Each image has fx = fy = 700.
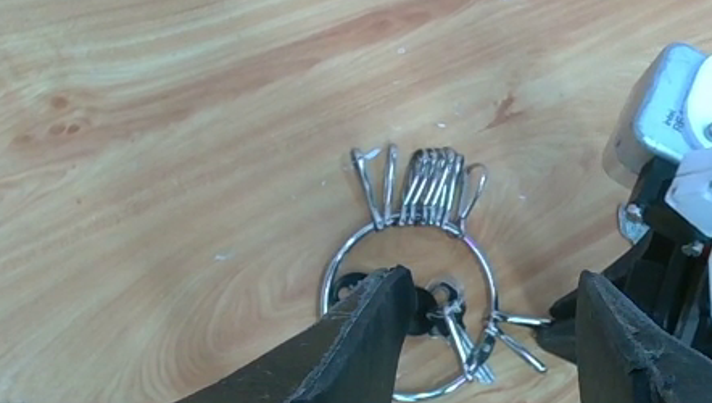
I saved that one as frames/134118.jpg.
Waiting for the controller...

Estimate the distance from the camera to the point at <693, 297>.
20.6 cm.

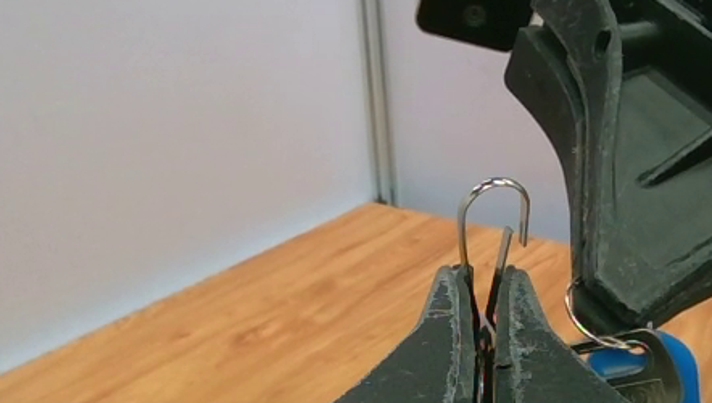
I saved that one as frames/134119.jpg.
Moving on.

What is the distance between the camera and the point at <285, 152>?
97.9 cm.

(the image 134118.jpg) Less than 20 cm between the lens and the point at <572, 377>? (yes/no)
No.

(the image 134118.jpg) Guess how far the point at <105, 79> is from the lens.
30.0 cm.

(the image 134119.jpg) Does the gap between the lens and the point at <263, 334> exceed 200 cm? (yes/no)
No.

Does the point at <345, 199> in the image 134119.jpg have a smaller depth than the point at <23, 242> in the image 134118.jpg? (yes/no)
No.

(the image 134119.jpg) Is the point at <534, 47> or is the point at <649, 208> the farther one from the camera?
The point at <534, 47>.

